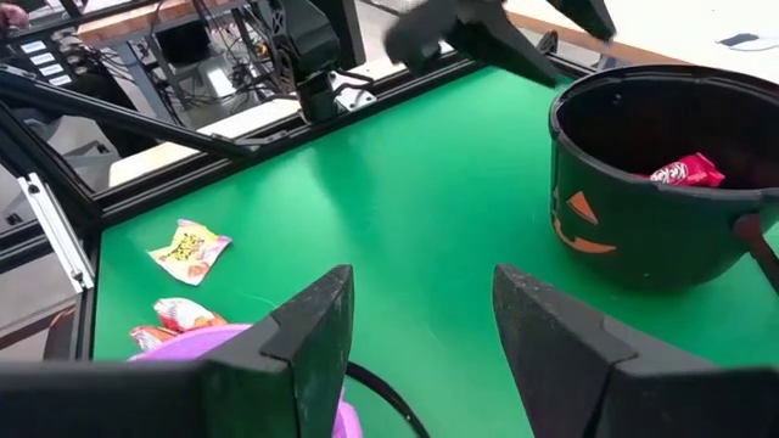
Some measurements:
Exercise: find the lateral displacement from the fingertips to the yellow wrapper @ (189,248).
25.1 centimetres left, approximately.
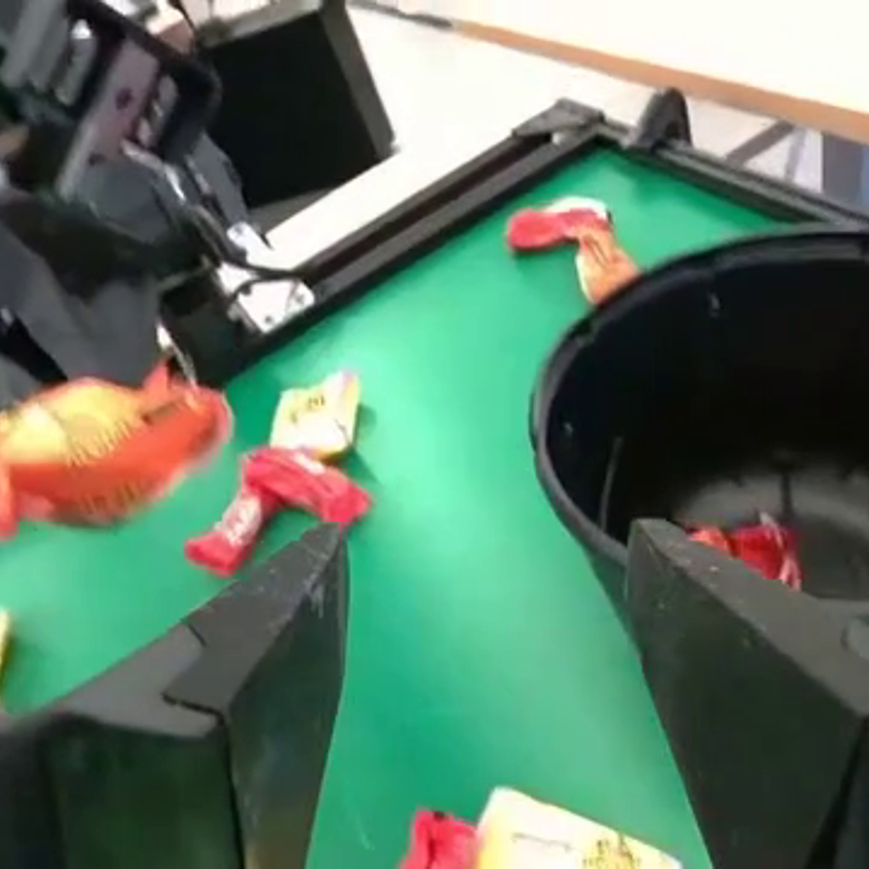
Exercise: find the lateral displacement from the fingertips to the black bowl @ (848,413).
18.4 centimetres right, approximately.
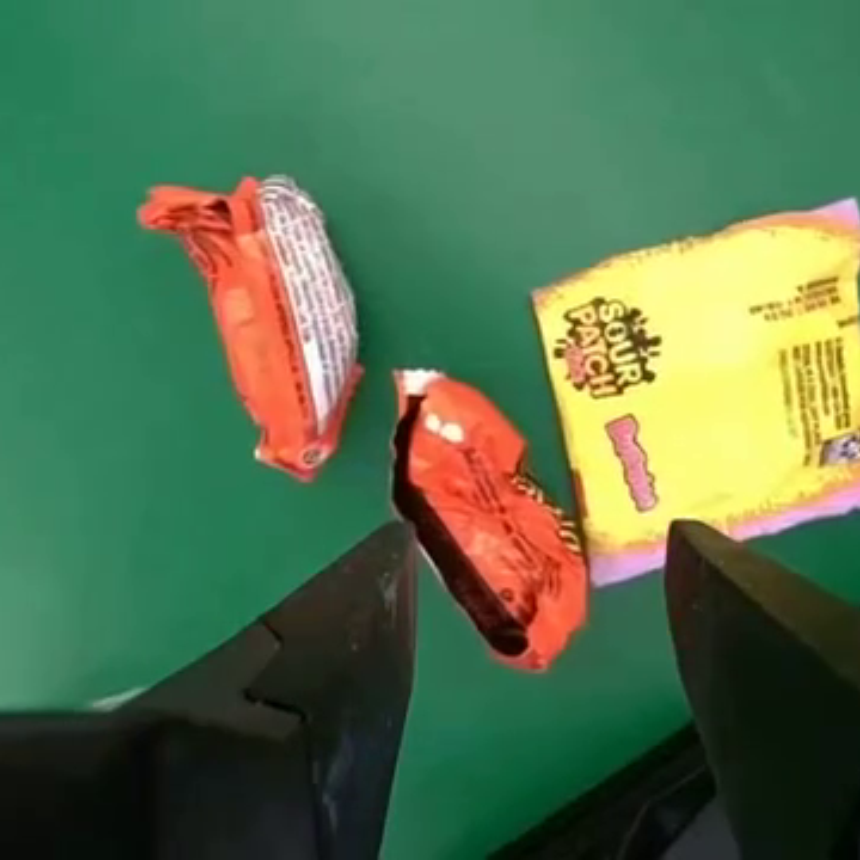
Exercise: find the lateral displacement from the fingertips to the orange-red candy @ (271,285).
5.2 centimetres left, approximately.
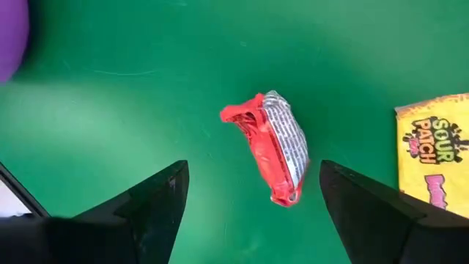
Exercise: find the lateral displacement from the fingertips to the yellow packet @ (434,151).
8.8 centimetres right, approximately.
